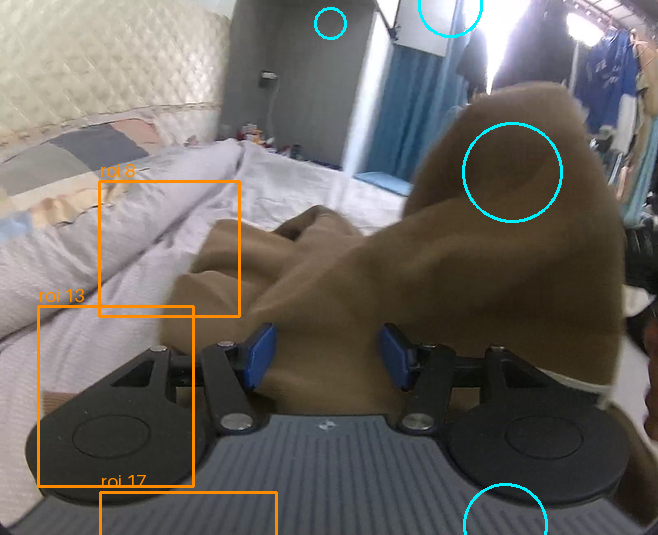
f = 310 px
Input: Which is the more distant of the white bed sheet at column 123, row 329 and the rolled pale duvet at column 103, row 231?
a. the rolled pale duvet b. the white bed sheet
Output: a.
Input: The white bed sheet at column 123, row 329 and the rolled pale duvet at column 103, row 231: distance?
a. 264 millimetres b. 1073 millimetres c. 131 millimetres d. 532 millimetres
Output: c.
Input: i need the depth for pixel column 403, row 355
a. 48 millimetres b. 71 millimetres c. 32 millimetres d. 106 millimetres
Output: d.
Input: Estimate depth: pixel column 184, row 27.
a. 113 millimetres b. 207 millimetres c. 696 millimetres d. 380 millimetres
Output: c.
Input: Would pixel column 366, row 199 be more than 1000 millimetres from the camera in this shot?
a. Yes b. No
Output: b.
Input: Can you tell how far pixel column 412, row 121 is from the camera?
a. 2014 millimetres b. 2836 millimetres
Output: a.
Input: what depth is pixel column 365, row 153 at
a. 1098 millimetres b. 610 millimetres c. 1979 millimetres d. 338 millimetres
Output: c.
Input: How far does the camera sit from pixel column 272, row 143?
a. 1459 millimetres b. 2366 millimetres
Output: a.
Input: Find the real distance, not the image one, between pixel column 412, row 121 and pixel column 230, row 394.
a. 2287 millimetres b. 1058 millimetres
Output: a.
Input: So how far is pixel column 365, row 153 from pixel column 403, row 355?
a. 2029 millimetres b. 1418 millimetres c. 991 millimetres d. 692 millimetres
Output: a.
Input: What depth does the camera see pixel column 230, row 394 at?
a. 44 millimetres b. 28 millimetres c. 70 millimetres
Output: c.
